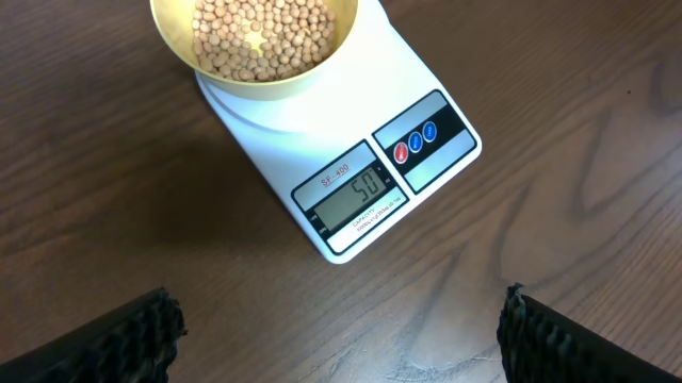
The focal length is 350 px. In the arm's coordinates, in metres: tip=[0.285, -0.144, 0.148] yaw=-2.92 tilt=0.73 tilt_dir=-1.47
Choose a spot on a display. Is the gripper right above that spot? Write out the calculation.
Display: at (363, 189)
Going straight down, the gripper lands at: (318, 297)
Gap right in the picture ≈ 0.029 m
Gap up in the picture ≈ 0.073 m
Picture right, in the arm's axes = (cos(yaw), sin(yaw)) = (cos(-2.92), sin(-2.92)) = (-0.976, -0.220)
Picture up, in the arm's axes = (-sin(yaw), cos(yaw)) = (0.220, -0.976)
Move = gap right * picture right + gap up * picture up = 0.029 * (-0.976, -0.220) + 0.073 * (0.220, -0.976) = (-0.012, -0.078) m
Target = tip + move = (0.285, -0.144) + (-0.012, -0.078) = (0.273, -0.222) m
Length of the move = sqrt((-0.012)^2 + (-0.078)^2) = 0.079 m
Lined up (within 0.02 m)? 0.079 >= 0.02, so no
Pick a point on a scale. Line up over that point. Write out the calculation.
Scale: at (356, 145)
Going straight down, the gripper lands at: (318, 297)
Gap right in the picture ≈ 0.023 m
Gap up in the picture ≈ 0.105 m
Picture right, in the arm's axes = (cos(yaw), sin(yaw)) = (cos(-2.92), sin(-2.92)) = (-0.976, -0.220)
Picture up, in the arm's axes = (-sin(yaw), cos(yaw)) = (0.220, -0.976)
Move = gap right * picture right + gap up * picture up = 0.023 * (-0.976, -0.220) + 0.105 * (0.220, -0.976) = (0.001, -0.108) m
Target = tip + move = (0.285, -0.144) + (0.001, -0.108) = (0.286, -0.252) m
Length of the move = sqrt(0.001^2 + (-0.108)^2) = 0.108 m
Lined up before moving (within 0.02 m)? 0.108 >= 0.02, so no
